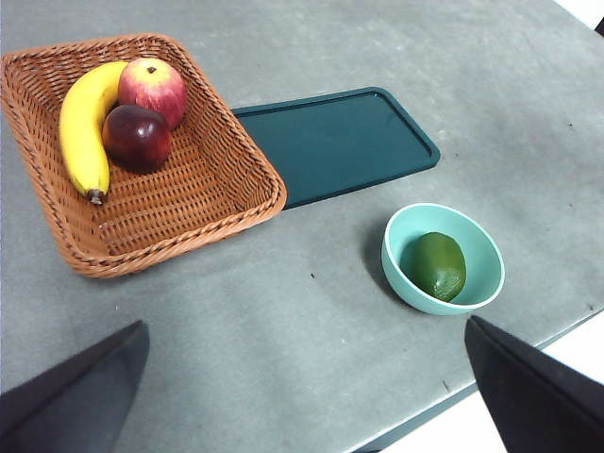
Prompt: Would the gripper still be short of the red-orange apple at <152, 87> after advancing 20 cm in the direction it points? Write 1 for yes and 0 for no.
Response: 1

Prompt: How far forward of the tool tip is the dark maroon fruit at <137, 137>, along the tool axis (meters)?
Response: That'd be 0.304 m.

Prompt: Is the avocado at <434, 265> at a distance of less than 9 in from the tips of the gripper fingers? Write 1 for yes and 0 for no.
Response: 0

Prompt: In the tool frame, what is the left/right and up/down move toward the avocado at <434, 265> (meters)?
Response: It's 0.121 m right and 0.110 m down in the gripper's frame.

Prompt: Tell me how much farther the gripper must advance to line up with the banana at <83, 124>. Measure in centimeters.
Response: It's 31.5 cm.

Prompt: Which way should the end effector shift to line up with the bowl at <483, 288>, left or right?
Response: Right, judging by the image.

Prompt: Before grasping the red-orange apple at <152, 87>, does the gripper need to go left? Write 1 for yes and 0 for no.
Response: 1

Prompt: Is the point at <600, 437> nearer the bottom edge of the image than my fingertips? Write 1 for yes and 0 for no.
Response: 1.

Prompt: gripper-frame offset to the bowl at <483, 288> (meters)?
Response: The fingertips will meet the bowl at <483, 288> after a gripper-frame move of 0.168 m right, 0.131 m down and 0.265 m forward.

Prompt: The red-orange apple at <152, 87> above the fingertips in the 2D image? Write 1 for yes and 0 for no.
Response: 1.

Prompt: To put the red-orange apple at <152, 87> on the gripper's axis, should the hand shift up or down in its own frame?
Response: It's up in the gripper's frame.

